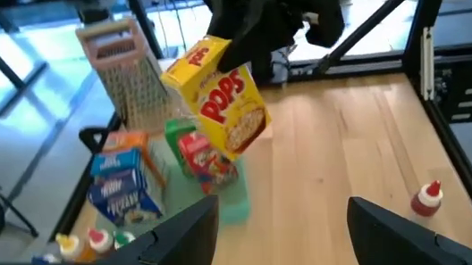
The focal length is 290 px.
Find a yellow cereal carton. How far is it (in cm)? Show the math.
Location: (220, 95)
Opposite edges: (188, 52), (256, 137)
Apparent size = √((256 − 188)² + (137 − 52)²) = 109 px
Physical size ≈ 11.7 cm
Depth = focal length × physical size ÷ apparent size = 290 × 11.7 ÷ 109 = 31.1 cm
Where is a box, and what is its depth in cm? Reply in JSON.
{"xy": [122, 195], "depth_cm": 43.4}
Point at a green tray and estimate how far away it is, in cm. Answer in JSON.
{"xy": [184, 194], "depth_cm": 56.2}
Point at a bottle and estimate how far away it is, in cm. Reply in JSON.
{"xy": [77, 252], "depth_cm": 40.9}
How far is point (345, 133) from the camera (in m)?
0.608
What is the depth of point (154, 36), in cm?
223.6
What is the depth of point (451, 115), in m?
0.788
